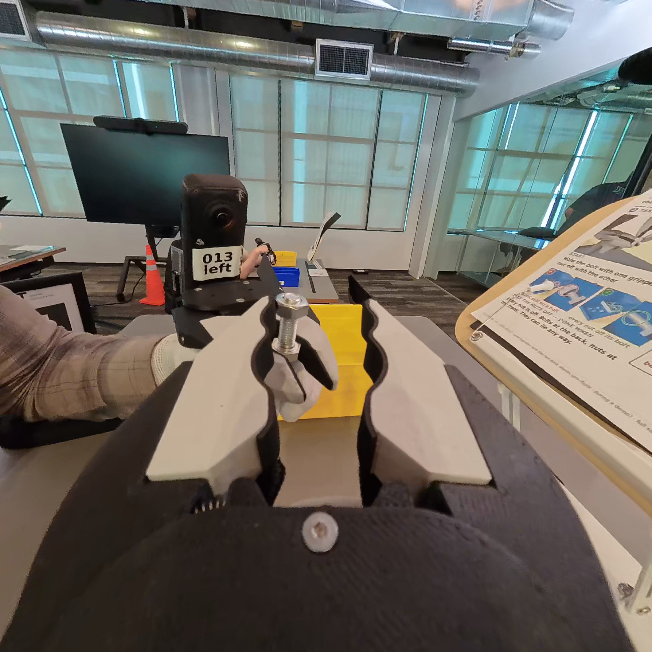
Input: the camera and the surface at (356, 572) less than 0.02 meters apart? True or false?
Output: False.
Input: Between the surface at (299, 384) and the surface at (513, 140), what's closest to the camera?
Output: surface at (299, 384)
Input: What distance is the surface at (16, 186) from the camera at in metres? Round it.
Output: 4.1
Input: Which one's nearer, the surface at (50, 249) or the surface at (129, 305)?
Output: surface at (50, 249)
Input: Distance from the surface at (299, 384) to the surface at (516, 464) in metres? Round it.
Output: 0.1
Input: Tell me if the surface at (516, 464) is beyond 0.1 meters from the camera. True or false?
Output: False.
Input: Give an estimate of the distance between the surface at (50, 249) and the surface at (16, 186). Answer in metres. Round it.
Output: 2.9
